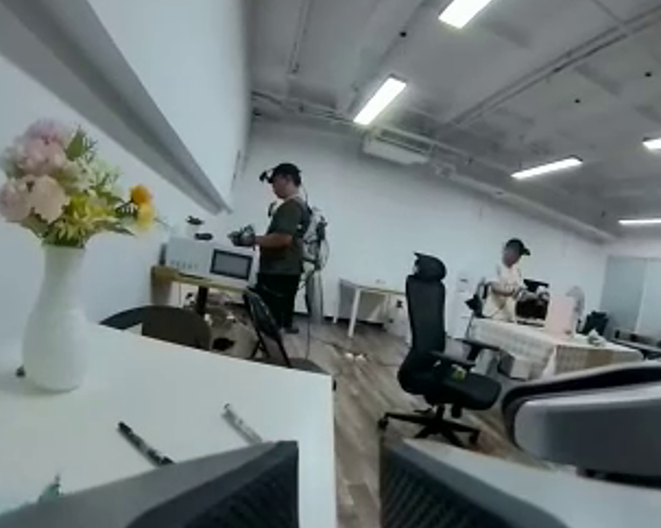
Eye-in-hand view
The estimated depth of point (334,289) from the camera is 4.81 m.
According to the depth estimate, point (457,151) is 4.66 m from the camera.
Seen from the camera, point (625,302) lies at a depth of 4.96 m.
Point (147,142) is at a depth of 1.46 m.
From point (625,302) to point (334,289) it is 5.54 m.
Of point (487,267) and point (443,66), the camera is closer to point (443,66).
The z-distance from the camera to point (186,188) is 2.36 m.
